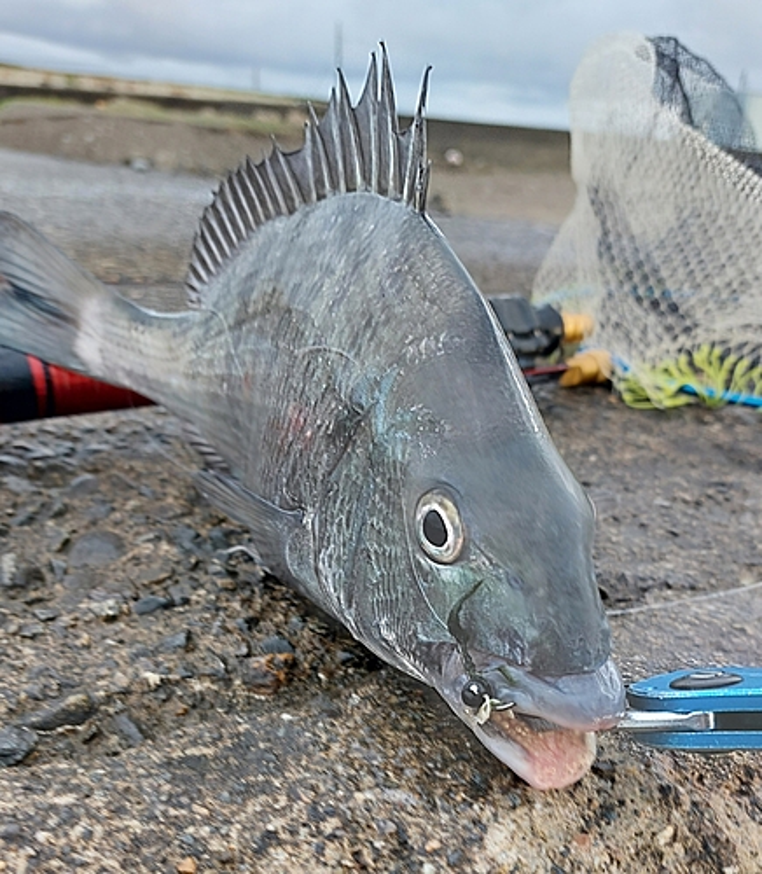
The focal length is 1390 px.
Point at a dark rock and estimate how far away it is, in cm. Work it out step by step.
Location: (62, 714)
Opposite edges: (23, 724), (95, 703)
Span in pixels = sqrt((95 - 23)^2 + (724 - 703)^2) = 75 px
True span: about 2.6 cm
Distance = focal length * true span / span in pixels = 1390 * 2.6 / 75 = 48.2 cm
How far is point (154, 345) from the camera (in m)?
0.611
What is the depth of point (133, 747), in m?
0.472
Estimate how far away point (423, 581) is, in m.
0.422
